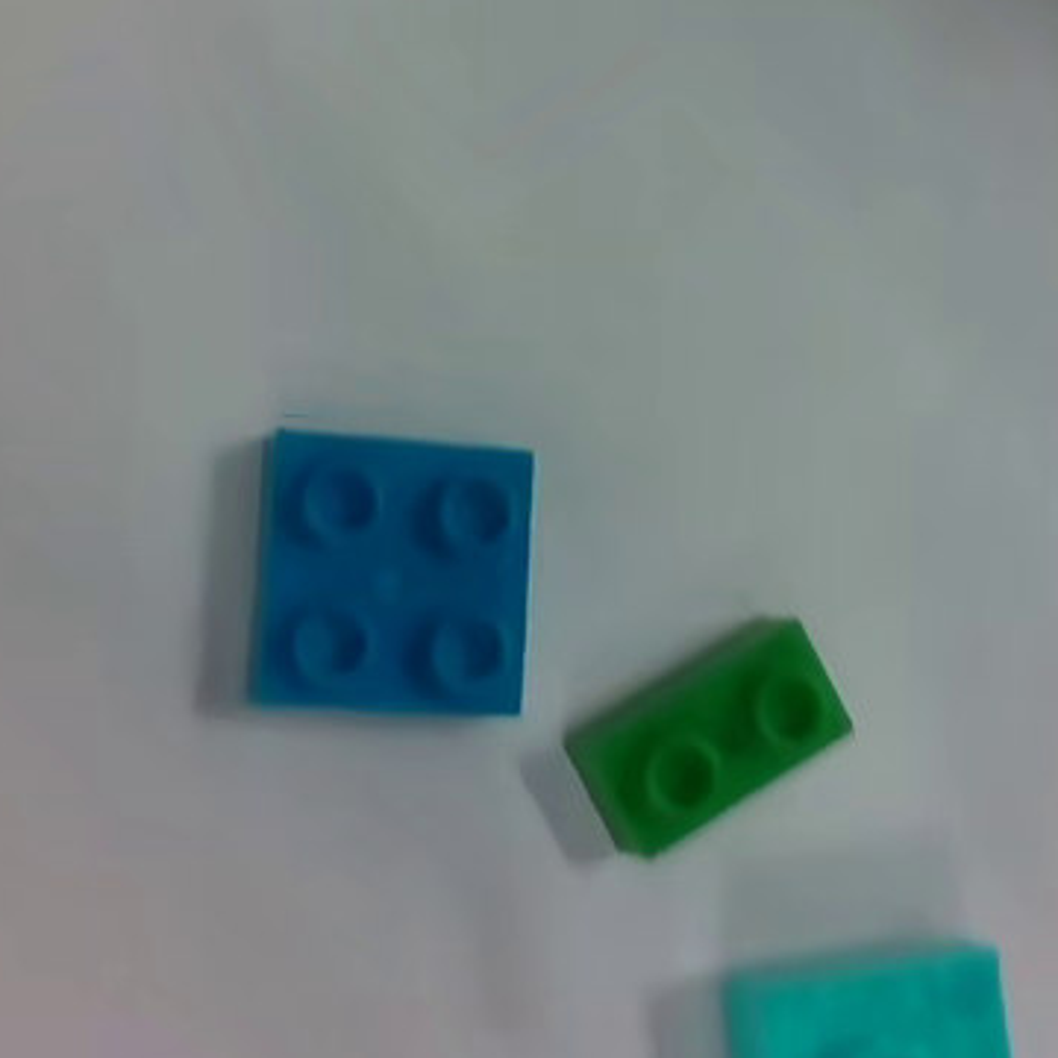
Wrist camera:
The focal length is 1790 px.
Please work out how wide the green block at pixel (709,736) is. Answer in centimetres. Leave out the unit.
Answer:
1.7
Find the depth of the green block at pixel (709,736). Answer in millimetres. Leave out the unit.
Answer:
212
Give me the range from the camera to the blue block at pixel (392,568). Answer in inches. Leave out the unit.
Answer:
8.1
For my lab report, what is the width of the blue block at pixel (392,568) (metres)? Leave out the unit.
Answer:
0.032
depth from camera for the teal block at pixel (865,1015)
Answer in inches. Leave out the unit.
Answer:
8.6
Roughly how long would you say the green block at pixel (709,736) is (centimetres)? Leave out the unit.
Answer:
3.2
